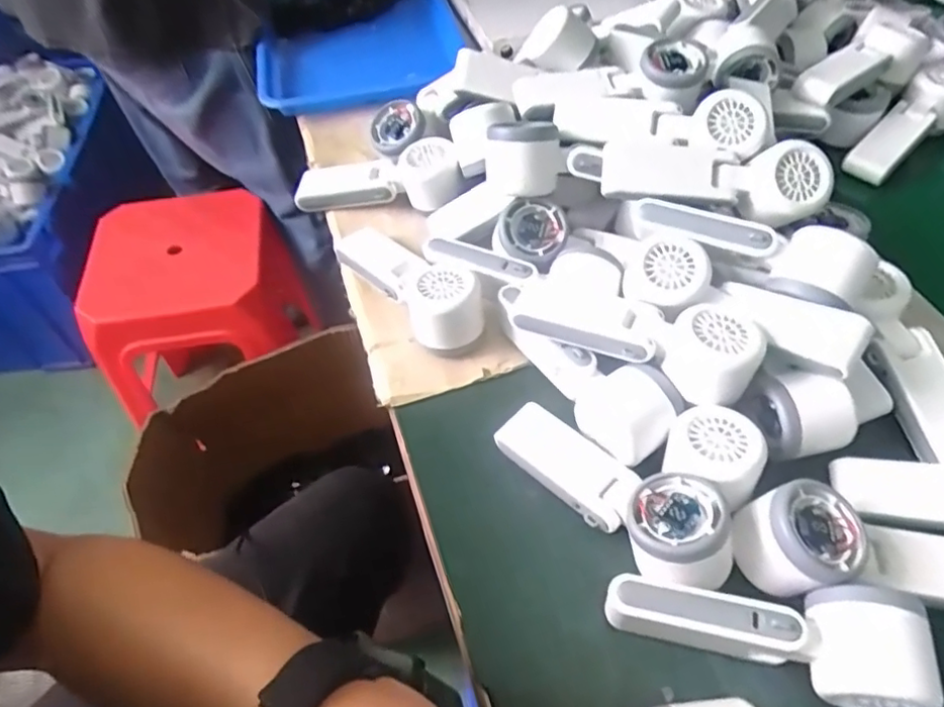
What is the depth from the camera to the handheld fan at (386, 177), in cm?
62.7
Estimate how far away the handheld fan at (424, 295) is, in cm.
52.0
